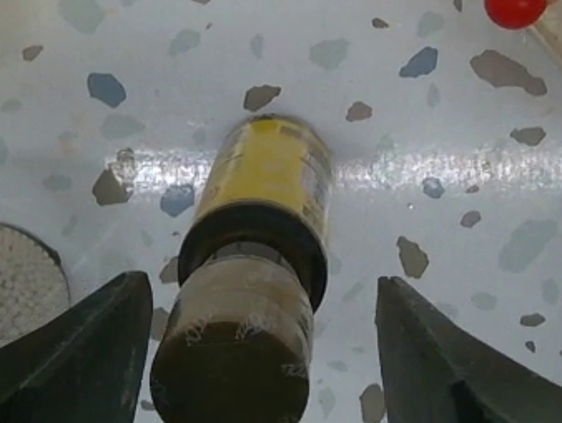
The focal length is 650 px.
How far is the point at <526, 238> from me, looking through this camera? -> 26.3 centimetres.
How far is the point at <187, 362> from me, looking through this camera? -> 11.2 centimetres.
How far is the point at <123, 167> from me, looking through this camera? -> 26.1 centimetres.
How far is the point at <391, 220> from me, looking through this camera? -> 26.3 centimetres.
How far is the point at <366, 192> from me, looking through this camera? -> 26.0 centimetres.
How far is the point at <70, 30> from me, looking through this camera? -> 24.4 centimetres.
